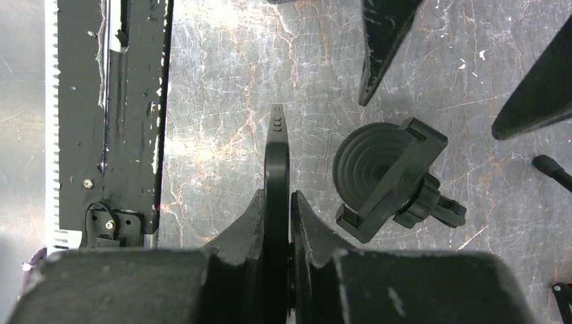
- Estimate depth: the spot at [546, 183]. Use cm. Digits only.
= 36.0
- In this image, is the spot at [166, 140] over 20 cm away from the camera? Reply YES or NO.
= YES
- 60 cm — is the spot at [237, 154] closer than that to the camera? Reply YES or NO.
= YES
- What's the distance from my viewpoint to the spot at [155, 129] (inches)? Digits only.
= 13.3
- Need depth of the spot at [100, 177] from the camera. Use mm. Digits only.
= 342
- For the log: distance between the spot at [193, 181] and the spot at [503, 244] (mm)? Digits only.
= 402
